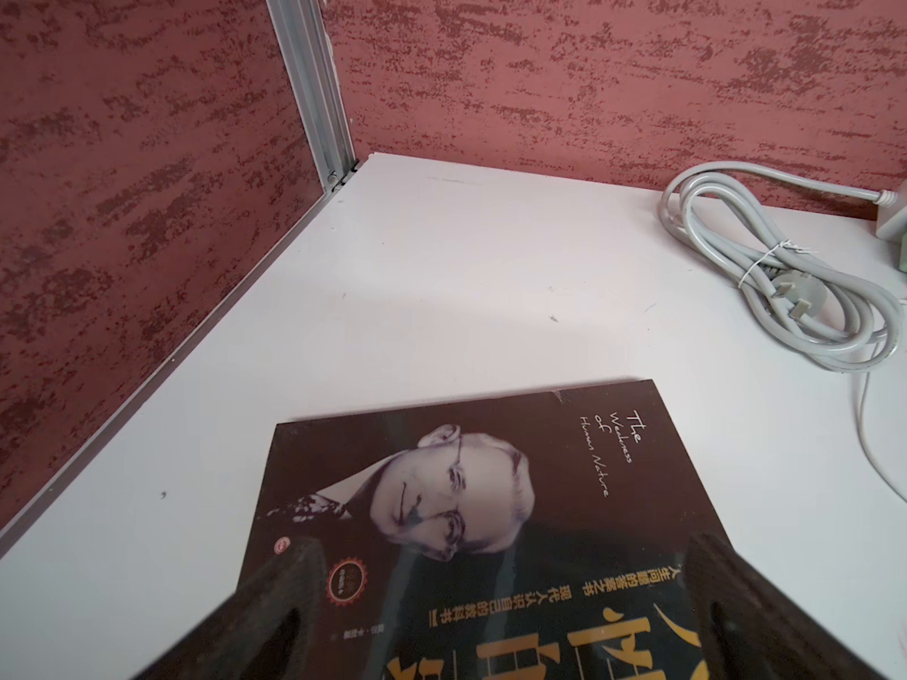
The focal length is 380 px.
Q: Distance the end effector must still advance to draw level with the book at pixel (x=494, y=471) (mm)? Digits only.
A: 78
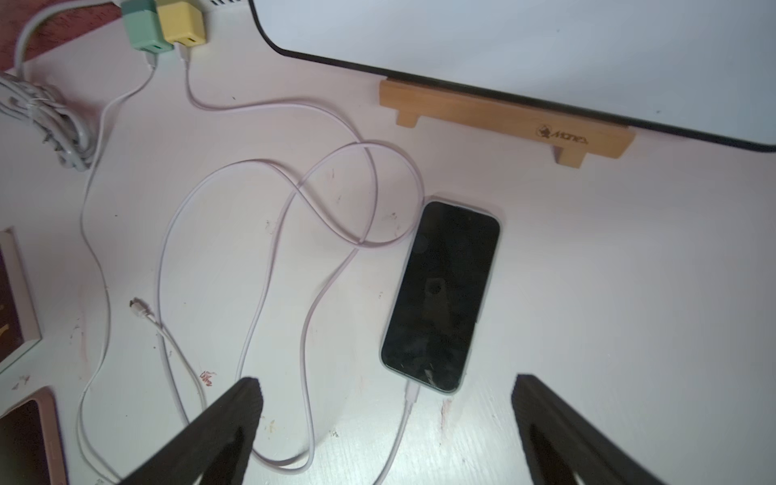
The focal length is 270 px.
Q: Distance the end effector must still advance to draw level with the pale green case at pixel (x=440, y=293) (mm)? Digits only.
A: 132
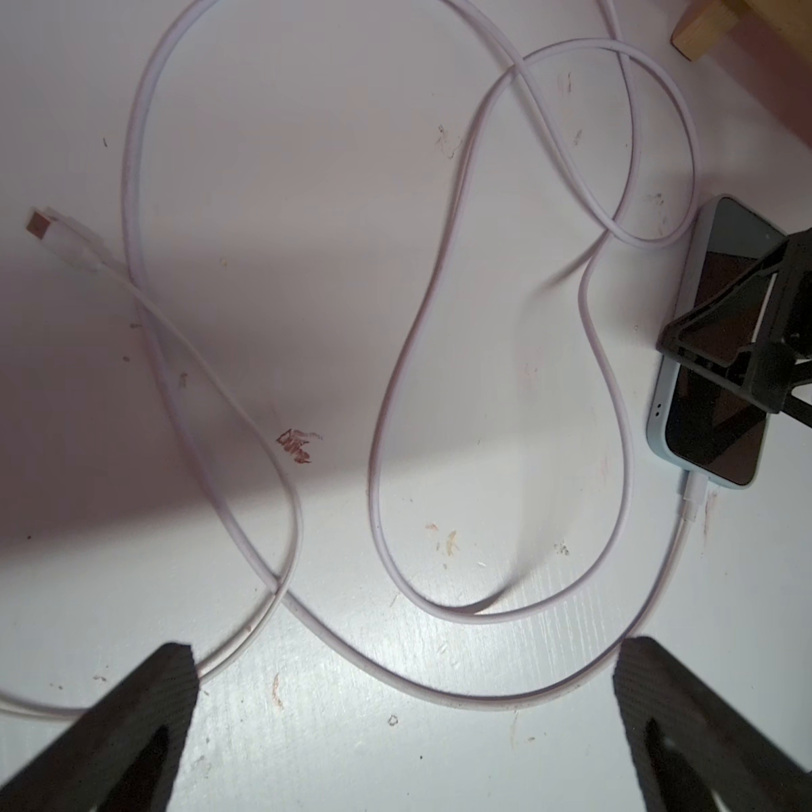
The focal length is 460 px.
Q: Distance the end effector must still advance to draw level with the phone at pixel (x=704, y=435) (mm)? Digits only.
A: 152
